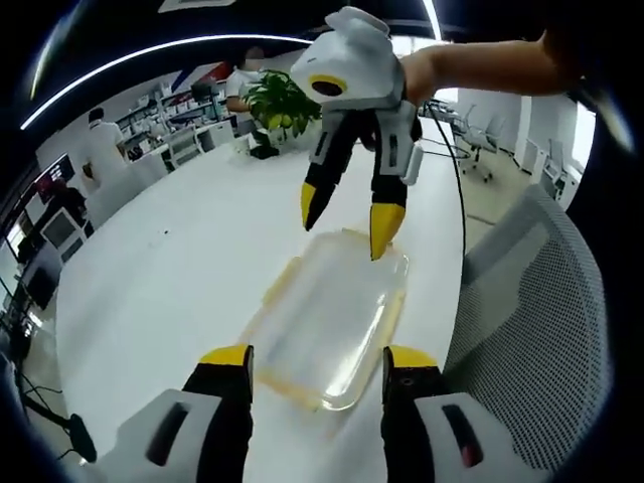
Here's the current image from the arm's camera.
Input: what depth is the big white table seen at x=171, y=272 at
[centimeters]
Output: It's about 32.2 cm away.
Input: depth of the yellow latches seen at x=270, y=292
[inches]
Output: It's 11.0 in away.
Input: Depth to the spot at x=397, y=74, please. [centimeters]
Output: The spot at x=397, y=74 sits about 10.8 cm away.
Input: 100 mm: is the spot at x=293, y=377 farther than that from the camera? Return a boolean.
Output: True
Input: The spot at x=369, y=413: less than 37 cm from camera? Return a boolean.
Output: True
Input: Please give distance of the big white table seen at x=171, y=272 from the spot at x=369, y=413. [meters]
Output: 0.378 m
